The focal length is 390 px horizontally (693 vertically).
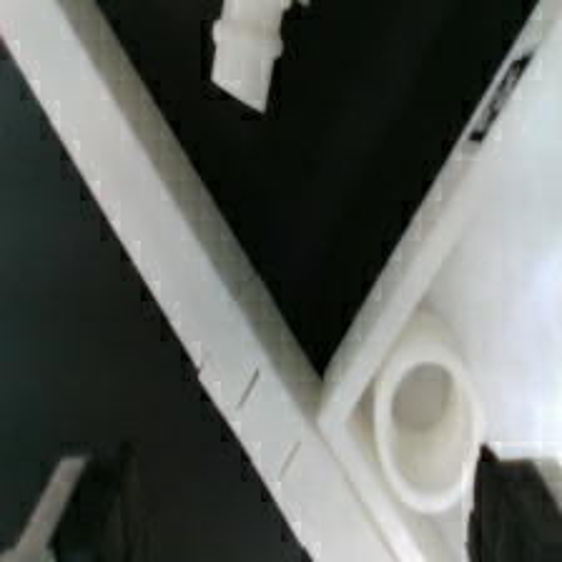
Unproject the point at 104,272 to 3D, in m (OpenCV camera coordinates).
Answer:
(-0.080, -0.001, 0.176)

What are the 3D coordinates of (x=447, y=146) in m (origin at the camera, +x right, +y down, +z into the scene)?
(0.059, -0.026, 0.143)

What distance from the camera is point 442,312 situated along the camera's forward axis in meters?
0.148

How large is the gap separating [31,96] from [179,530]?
0.127m

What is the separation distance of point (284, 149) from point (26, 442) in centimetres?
15.1

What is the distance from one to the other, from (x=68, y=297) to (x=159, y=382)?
4.7 centimetres

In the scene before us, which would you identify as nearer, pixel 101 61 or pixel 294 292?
pixel 101 61

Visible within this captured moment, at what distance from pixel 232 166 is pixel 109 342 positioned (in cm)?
7.4

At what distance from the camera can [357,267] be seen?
0.507 ft

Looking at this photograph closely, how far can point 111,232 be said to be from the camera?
174 mm

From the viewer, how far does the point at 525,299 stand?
0.142m

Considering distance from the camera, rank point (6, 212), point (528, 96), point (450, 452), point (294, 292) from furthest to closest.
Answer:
point (6, 212) > point (294, 292) > point (450, 452) > point (528, 96)

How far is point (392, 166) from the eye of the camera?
0.486 feet

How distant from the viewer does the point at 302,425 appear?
0.135 meters

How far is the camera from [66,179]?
0.175 metres

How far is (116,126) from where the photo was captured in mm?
133

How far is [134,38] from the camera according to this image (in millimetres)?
162

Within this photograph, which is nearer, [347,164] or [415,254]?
[415,254]

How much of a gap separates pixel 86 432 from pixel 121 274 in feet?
0.158

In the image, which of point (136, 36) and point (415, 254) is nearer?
point (415, 254)

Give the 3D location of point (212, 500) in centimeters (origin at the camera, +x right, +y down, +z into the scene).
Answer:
(-3.3, 5.6, 17.7)

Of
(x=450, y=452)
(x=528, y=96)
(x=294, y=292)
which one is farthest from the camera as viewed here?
(x=294, y=292)

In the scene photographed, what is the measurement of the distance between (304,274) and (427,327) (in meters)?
0.048
